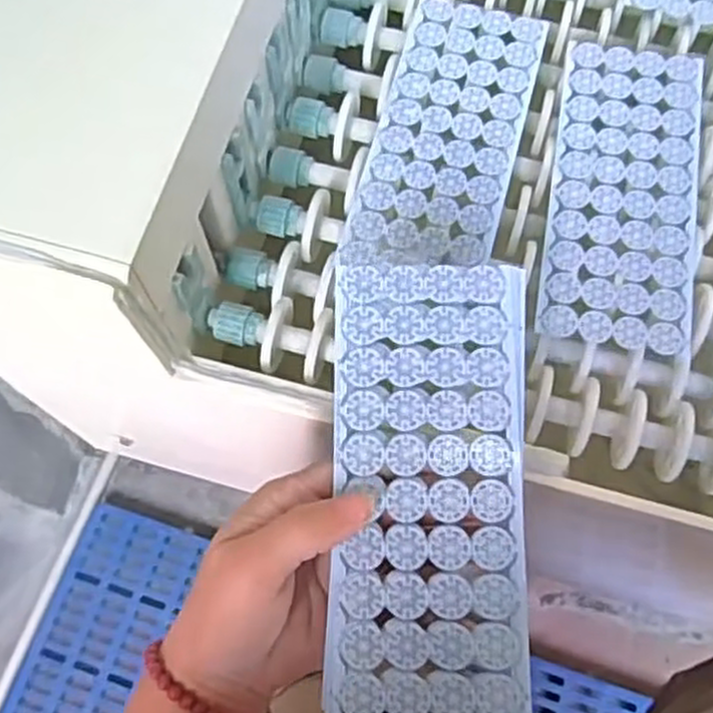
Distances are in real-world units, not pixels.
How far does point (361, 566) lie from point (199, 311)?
0.17m

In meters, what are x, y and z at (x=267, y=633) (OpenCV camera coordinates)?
(-0.036, 0.113, 0.324)

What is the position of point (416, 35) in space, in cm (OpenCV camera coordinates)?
(3.6, -19.2, 47.9)

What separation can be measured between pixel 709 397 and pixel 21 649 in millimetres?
1182

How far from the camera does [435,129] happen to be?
0.45m

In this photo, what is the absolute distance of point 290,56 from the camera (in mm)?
468

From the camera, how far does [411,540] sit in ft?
1.08

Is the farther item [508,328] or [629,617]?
[629,617]

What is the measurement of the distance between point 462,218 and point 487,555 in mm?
189

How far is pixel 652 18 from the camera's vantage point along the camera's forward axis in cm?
49.7

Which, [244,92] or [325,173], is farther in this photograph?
[325,173]

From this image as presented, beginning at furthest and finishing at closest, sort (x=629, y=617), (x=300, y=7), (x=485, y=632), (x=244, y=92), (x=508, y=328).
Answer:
(x=629, y=617)
(x=300, y=7)
(x=244, y=92)
(x=508, y=328)
(x=485, y=632)

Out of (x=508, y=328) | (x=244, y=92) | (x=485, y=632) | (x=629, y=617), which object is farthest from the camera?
(x=629, y=617)

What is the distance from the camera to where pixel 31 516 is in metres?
1.29

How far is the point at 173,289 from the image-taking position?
0.38m

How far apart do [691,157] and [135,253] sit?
1.018 feet

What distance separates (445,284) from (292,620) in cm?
16.2

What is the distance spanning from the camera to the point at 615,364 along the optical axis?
419 mm

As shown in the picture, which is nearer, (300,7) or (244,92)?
(244,92)

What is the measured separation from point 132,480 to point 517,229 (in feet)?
3.44

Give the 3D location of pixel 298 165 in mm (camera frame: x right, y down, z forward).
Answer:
(-34, -111, 467)

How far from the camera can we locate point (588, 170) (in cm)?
44.5

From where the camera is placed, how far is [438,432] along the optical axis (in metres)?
0.34
